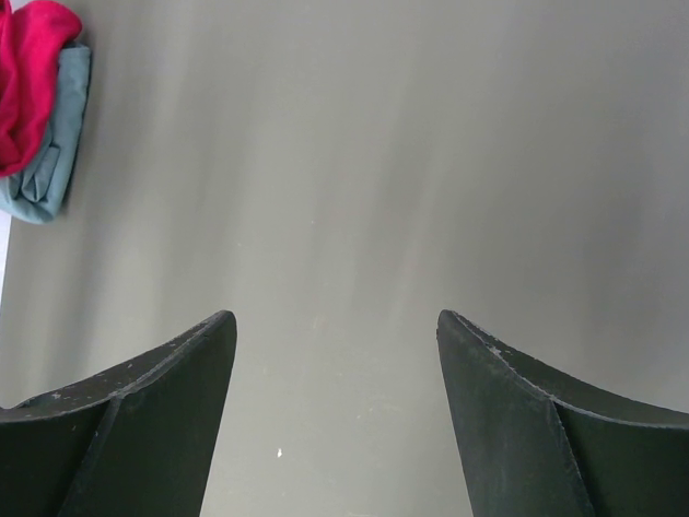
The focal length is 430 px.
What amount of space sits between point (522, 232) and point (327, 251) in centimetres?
12.3

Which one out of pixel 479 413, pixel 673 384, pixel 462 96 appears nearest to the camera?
pixel 479 413

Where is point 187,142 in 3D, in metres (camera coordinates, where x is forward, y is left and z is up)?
(0.377, 0.138, 0.102)

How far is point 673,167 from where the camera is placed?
17.8cm

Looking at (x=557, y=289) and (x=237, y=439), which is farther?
(x=237, y=439)

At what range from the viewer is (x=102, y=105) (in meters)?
0.472

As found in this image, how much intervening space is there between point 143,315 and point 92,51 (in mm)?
316

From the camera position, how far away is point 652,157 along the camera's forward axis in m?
0.182

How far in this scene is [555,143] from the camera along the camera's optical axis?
0.204 meters

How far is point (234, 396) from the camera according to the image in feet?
1.093

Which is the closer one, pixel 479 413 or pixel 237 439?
pixel 479 413

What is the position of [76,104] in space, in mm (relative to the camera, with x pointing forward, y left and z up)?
(486, 306, 176)

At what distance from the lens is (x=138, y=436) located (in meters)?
0.077

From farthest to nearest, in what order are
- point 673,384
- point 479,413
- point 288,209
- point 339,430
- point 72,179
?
point 72,179 > point 288,209 > point 339,430 > point 673,384 > point 479,413

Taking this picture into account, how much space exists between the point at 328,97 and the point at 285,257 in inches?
4.42

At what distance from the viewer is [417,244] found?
246 millimetres

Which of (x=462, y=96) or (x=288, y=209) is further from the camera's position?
(x=288, y=209)

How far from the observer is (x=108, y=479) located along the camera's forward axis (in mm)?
68

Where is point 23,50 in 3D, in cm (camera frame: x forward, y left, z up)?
(44.9, 33.7, 21.8)

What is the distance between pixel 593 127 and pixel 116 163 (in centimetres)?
43.8

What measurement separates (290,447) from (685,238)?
26.0 cm

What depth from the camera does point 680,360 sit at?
17.5 cm

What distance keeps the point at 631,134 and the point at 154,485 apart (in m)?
0.218
